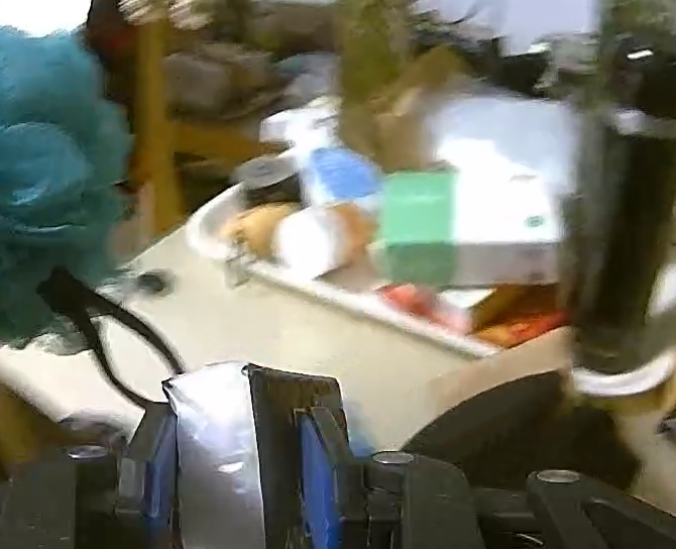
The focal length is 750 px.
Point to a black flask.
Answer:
[635, 189]

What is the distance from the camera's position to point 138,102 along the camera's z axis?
921 millimetres

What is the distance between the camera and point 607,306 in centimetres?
50.6

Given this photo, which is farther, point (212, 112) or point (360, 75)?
point (212, 112)

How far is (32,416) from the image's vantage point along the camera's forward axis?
291 millimetres

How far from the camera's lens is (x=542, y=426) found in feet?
1.132

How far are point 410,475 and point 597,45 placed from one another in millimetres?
552

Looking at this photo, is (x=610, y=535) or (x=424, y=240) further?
(x=424, y=240)

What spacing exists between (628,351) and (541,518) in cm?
47.3

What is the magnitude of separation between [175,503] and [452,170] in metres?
0.560

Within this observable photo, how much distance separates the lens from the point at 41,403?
283 millimetres

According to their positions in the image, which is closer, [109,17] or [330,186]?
[330,186]

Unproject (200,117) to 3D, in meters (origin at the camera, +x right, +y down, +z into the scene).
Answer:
(-0.207, -0.238, 1.123)

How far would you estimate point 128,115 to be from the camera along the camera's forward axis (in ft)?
2.990

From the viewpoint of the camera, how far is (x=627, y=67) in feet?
1.372

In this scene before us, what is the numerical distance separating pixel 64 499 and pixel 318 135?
2.308 ft

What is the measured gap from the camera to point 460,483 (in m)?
0.092

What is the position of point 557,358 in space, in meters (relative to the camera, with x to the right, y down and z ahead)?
(0.132, 0.050, 0.438)
